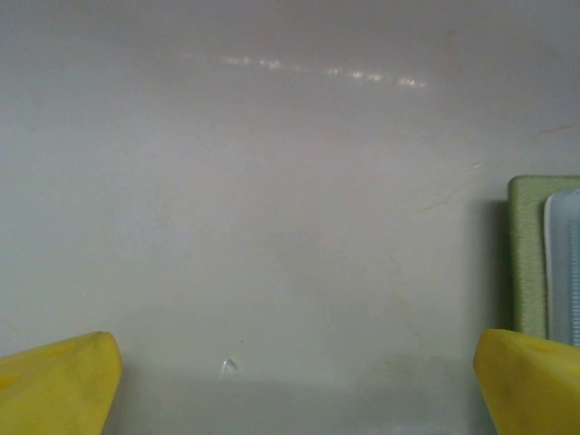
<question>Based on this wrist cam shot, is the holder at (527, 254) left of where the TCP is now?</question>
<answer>No.</answer>
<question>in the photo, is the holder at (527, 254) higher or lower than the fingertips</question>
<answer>Higher.</answer>
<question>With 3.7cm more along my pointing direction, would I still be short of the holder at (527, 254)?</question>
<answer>No.</answer>
